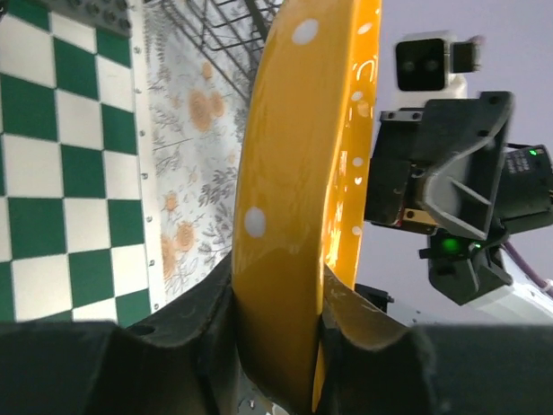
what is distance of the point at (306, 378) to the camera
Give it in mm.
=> Roughly 92 mm.
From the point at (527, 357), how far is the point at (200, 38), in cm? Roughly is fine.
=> Roughly 47 cm.
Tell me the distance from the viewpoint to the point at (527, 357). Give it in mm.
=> Roughly 32 mm.
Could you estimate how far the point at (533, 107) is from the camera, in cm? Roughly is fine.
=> Roughly 65 cm.
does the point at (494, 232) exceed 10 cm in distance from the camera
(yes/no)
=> Yes.
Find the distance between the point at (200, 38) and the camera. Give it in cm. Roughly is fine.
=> Roughly 44 cm.
